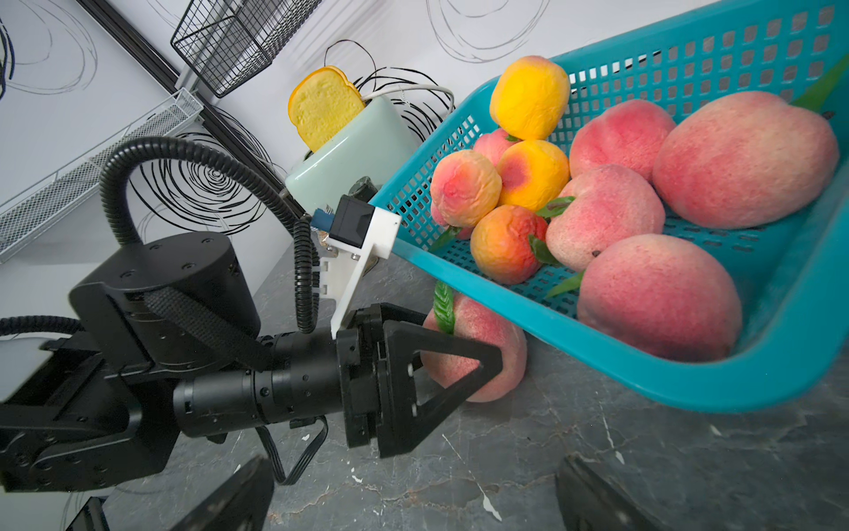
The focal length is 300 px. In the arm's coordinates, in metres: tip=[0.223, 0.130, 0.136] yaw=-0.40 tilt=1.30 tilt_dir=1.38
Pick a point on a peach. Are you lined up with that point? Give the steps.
Peach: pixel (659, 297)
Going straight down, the gripper lands at: (555, 498)
Offset right in the picture ≈ 0.089 m
Offset up in the picture ≈ 0.060 m
Picture right, in the arm's axes = (cos(yaw), sin(yaw)) = (cos(-0.40), sin(-0.40)) = (0.921, -0.389)
Picture up, in the arm's axes = (-sin(yaw), cos(yaw)) = (0.389, 0.921)
Move = offset right × picture right + offset up × picture up = 0.089 × (0.921, -0.389) + 0.060 × (0.389, 0.921) = (0.105, 0.021) m
Goal = tip + move = (0.223, 0.130) + (0.105, 0.021) = (0.328, 0.151) m
Length of the move = √(0.105² + 0.021²) = 0.107 m
Lined up (within 0.02 m)? 0.107 ≥ 0.02, so no
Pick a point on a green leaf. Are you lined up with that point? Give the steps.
Green leaf: pixel (446, 301)
Going straight down, the gripper lands at: (555, 498)
Offset right in the picture ≈ -0.026 m
Offset up in the picture ≈ 0.105 m
Picture right, in the arm's axes = (cos(yaw), sin(yaw)) = (cos(-0.40), sin(-0.40)) = (0.921, -0.389)
Picture up, in the arm's axes = (-sin(yaw), cos(yaw)) = (0.389, 0.921)
Move = offset right × picture right + offset up × picture up = -0.026 × (0.921, -0.389) + 0.105 × (0.389, 0.921) = (0.017, 0.107) m
Goal = tip + move = (0.223, 0.130) + (0.017, 0.107) = (0.240, 0.237) m
Length of the move = √(0.017² + 0.107²) = 0.108 m
Lined up (within 0.02 m)? 0.108 ≥ 0.02, so no
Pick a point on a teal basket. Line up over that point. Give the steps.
Teal basket: pixel (732, 47)
Going straight down, the gripper lands at: (555, 498)
Offset right in the picture ≈ 0.208 m
Offset up in the picture ≈ 0.218 m
Picture right, in the arm's axes = (cos(yaw), sin(yaw)) = (cos(-0.40), sin(-0.40)) = (0.921, -0.389)
Picture up, in the arm's axes = (-sin(yaw), cos(yaw)) = (0.389, 0.921)
Move = offset right × picture right + offset up × picture up = 0.208 × (0.921, -0.389) + 0.218 × (0.389, 0.921) = (0.276, 0.120) m
Goal = tip + move = (0.223, 0.130) + (0.276, 0.120) = (0.499, 0.250) m
Length of the move = √(0.276² + 0.120²) = 0.301 m
Lined up to begin with (within 0.02 m)? 0.301 ≥ 0.02, so no
